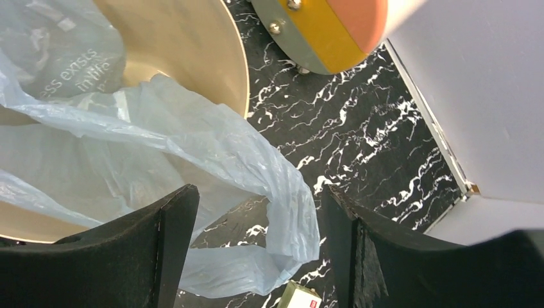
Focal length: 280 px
Q: Is the bag near (192, 148) inside 3 inches of the manipulator's finger tips? Answer yes or no.
A: Yes.
